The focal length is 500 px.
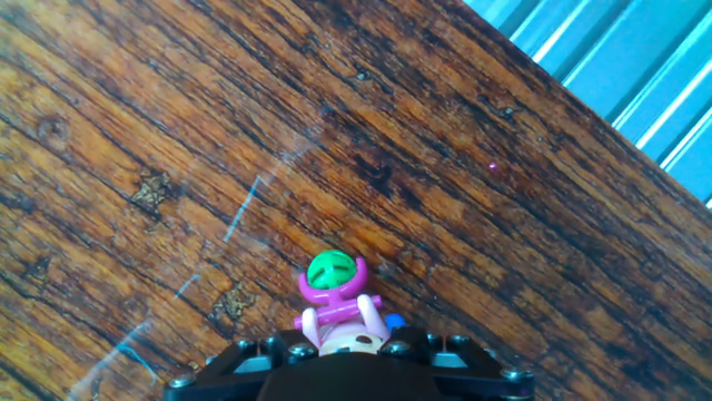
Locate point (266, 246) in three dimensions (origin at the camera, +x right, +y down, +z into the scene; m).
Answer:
(-0.053, 0.029, 0.285)

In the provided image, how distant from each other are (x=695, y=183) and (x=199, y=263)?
11.46 inches

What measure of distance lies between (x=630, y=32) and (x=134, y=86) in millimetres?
273

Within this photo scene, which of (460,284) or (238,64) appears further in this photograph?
(460,284)

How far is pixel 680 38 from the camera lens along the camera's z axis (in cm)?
28.4

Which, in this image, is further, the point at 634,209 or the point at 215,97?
the point at 634,209

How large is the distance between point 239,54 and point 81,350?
0.621 ft

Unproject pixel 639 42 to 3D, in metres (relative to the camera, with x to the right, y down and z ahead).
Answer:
(0.156, -0.085, 0.283)

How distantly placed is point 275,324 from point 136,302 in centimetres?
7.9

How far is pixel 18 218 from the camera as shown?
0.274 metres

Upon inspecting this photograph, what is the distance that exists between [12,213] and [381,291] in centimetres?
20.6

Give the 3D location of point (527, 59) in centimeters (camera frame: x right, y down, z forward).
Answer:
(9.3, -7.5, 27.9)

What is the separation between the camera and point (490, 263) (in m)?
0.294

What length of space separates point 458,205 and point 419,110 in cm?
5.8

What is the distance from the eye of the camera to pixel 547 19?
277mm

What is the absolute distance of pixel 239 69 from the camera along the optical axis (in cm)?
26.9

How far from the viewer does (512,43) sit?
27.7 cm

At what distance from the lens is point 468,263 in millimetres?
294

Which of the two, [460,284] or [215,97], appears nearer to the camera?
[215,97]

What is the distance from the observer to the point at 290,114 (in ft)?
0.901

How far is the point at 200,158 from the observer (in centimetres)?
27.5
